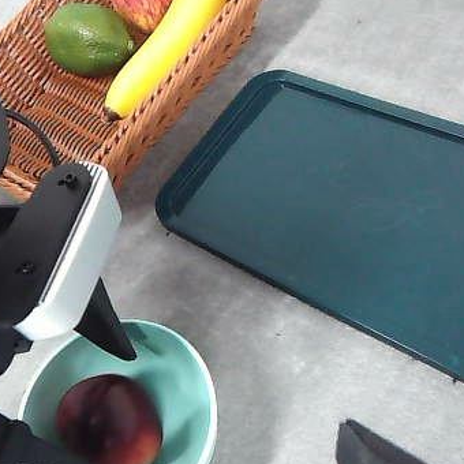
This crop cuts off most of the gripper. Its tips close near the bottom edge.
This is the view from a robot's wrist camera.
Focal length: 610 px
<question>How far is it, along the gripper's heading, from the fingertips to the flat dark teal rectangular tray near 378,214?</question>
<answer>29.7 cm</answer>
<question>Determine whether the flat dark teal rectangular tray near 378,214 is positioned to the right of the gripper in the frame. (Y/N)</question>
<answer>Y</answer>
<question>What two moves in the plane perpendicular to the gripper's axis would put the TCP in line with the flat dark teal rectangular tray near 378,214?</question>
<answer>15.6 cm to the right / 2.7 cm down</answer>
